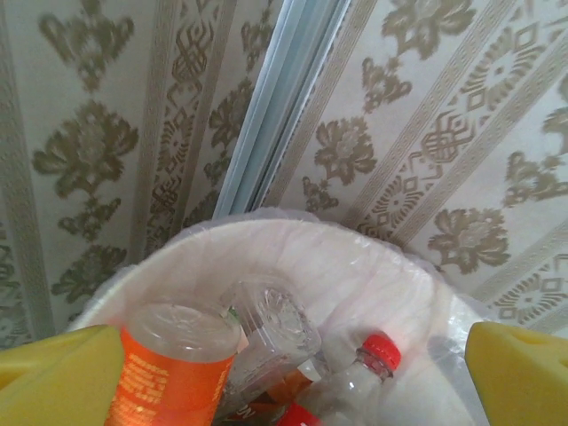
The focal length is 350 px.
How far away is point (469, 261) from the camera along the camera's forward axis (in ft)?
1.041

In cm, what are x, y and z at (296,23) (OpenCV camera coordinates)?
(0.8, -15.6, 28.2)

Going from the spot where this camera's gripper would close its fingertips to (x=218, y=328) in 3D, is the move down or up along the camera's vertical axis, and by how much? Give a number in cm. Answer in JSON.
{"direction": "down", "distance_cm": 2.5}

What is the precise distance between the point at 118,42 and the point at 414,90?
0.220 m

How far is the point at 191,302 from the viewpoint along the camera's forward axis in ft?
0.630

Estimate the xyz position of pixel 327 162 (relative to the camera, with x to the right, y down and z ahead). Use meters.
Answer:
(0.042, -0.053, 0.359)

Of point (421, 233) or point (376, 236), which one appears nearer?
point (421, 233)

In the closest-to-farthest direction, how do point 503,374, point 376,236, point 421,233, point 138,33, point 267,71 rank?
point 503,374
point 138,33
point 267,71
point 421,233
point 376,236

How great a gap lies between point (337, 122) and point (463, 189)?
0.129m

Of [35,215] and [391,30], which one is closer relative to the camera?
[35,215]

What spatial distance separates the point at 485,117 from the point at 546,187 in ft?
0.230

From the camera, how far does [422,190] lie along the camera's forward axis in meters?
0.315

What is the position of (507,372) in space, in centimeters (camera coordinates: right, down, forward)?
(5.0, 3.6, 7.7)

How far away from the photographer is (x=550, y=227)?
269 millimetres

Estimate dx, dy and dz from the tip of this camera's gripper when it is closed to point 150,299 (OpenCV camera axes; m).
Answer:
(-0.071, 0.009, 0.082)

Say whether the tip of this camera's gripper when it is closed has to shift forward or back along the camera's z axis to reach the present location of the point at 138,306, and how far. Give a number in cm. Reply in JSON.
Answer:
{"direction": "forward", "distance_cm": 7.4}

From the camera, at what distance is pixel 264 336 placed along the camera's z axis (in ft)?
0.647

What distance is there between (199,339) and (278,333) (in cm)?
5.6

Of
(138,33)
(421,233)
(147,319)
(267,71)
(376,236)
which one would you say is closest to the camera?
(147,319)

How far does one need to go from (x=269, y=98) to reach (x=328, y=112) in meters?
0.059

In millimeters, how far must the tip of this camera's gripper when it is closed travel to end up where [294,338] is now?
123

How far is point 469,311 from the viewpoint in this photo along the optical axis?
0.752ft

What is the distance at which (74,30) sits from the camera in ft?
0.544

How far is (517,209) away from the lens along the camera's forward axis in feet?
0.908

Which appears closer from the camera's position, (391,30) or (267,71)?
(391,30)

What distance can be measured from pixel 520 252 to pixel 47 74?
352 mm

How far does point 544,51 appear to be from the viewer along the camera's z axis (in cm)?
22.9
